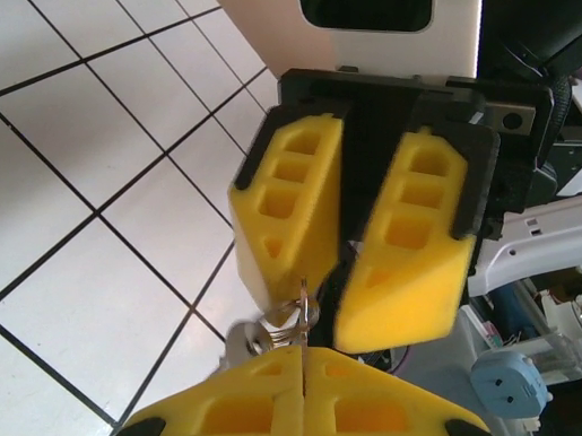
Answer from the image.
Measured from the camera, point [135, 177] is 35.6 centimeters away.
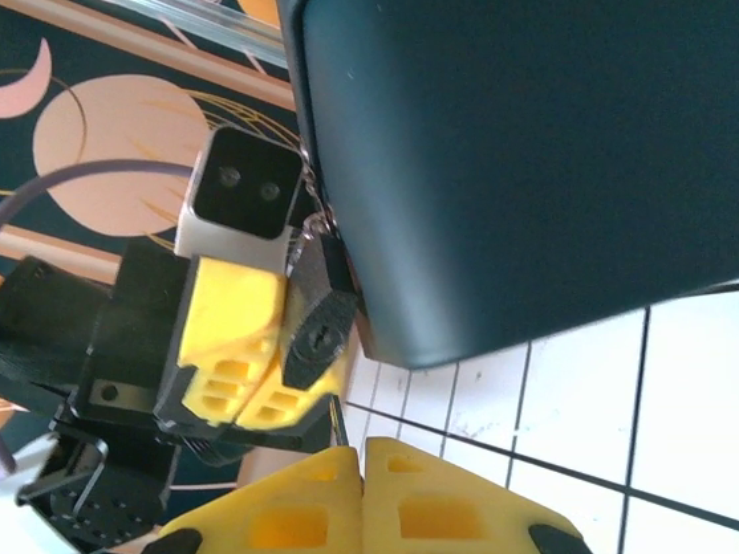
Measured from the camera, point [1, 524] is 27.9 centimeters away.
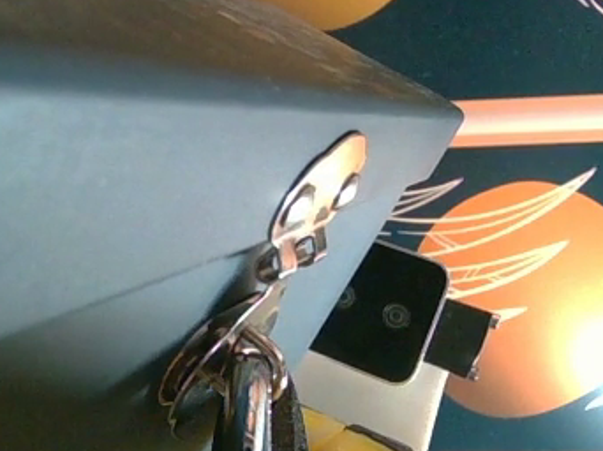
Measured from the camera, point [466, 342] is 22.7 centimeters away.
